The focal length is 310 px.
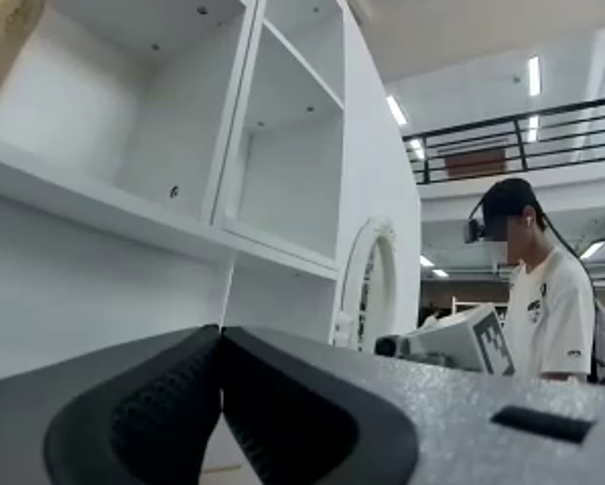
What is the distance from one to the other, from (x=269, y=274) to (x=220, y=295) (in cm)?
12.2

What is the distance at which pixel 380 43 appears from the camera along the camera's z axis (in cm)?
449.2

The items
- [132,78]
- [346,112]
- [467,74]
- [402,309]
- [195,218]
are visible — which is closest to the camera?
[195,218]

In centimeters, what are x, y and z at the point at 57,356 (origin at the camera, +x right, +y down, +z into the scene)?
(-34.0, 18.7, 35.4)

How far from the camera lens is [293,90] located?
514 millimetres

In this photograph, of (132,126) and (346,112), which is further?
(346,112)

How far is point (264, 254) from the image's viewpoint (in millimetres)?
376

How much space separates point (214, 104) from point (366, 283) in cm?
114.5

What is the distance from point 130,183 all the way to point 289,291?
336mm

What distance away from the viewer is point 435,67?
14.396ft

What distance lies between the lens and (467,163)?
4.142 metres

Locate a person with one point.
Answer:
(545, 287)

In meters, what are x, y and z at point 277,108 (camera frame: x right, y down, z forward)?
(-0.042, -0.266, 0.576)

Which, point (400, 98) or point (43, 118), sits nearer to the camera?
point (43, 118)

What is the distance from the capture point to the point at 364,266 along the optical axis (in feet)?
3.871

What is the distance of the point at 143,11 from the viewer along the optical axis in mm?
320

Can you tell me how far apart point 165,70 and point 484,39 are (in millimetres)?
5156

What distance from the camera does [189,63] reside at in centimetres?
38.0
